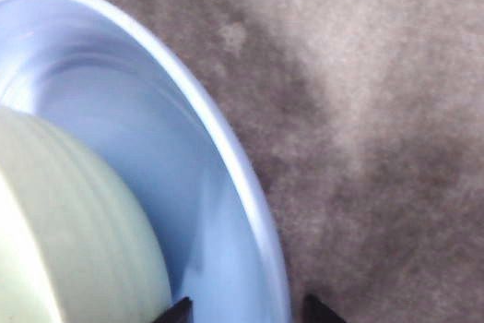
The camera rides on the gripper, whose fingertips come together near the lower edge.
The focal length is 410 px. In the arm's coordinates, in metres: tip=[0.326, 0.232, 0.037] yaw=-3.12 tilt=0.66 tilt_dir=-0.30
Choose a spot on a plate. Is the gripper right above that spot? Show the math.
Plate: at (212, 222)
Spot straight below the gripper: (254, 309)
Gap right in the image ≈ -0.015 m
Gap up in the image ≈ 0.025 m
Image right, in the arm's axes = (cos(yaw), sin(yaw)) = (cos(-3.12), sin(-3.12)) = (-1.000, -0.022)
Image up, in the arm's axes = (-sin(yaw), cos(yaw)) = (0.022, -1.000)
Move = gap right · image right + gap up · image up = -0.015 · (-1.000, -0.022) + 0.025 · (0.022, -1.000) = (0.016, -0.025) m
New position = tip + move = (0.326, 0.232) + (0.016, -0.025) = (0.342, 0.207) m
Length of the move = √(0.016² + (-0.025)²) = 0.030 m
Lined up (within 0.02 m)? 0.030 ≥ 0.02, so no
